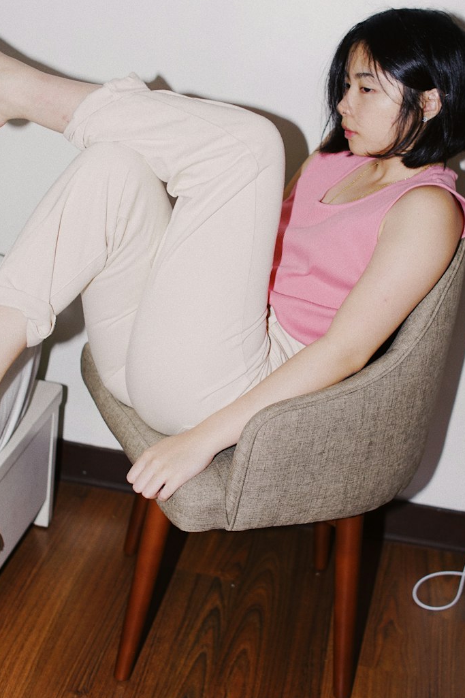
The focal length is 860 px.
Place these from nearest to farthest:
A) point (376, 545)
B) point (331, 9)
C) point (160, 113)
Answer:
point (160, 113) < point (331, 9) < point (376, 545)

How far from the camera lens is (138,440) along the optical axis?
1404mm

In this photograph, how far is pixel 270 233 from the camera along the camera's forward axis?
4.36ft

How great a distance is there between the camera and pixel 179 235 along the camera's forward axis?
1.30 meters

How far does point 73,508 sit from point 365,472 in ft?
2.77

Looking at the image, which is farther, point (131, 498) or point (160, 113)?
point (131, 498)

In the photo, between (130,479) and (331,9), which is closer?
(130,479)

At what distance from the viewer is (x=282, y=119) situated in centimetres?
172

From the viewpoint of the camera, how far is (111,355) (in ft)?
4.76

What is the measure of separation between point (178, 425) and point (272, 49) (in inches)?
31.0

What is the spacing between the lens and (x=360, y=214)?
1.40 meters

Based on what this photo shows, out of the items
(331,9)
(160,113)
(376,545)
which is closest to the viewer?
(160,113)

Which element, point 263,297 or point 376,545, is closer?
point 263,297

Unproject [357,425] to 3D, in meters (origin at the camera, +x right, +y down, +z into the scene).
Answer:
(0.19, 0.12, 1.31)

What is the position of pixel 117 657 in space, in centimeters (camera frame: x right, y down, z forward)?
(-20, 52, 151)

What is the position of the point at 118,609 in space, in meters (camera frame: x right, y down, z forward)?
(-0.22, 0.49, 1.68)

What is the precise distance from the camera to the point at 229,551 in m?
1.88

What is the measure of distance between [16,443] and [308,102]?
2.86 ft

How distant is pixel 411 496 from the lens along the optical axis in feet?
6.56

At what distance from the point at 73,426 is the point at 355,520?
0.82m

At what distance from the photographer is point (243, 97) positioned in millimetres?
1712

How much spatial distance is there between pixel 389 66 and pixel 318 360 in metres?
0.49

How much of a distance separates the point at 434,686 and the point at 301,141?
1066 millimetres
